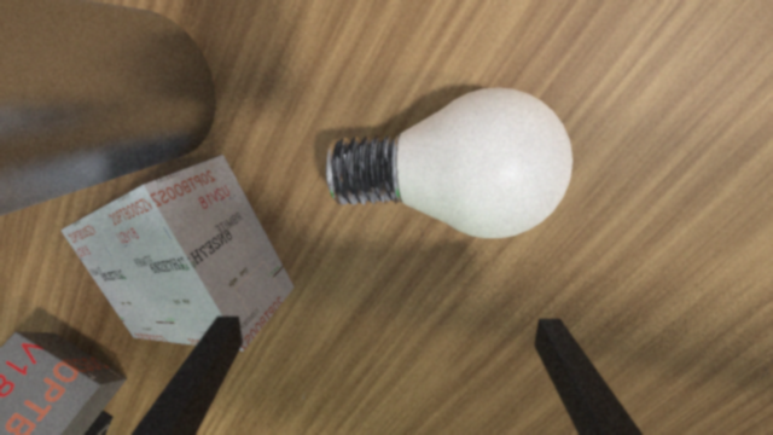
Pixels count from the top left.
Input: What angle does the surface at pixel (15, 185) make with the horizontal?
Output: 90°
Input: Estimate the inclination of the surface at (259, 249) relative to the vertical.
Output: 0°
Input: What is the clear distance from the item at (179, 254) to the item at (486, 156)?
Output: 5.6 centimeters
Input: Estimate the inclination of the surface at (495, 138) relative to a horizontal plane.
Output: 31°
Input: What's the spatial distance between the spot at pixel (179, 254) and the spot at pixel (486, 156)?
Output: 11.8 centimeters
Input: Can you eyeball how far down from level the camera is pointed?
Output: 66°
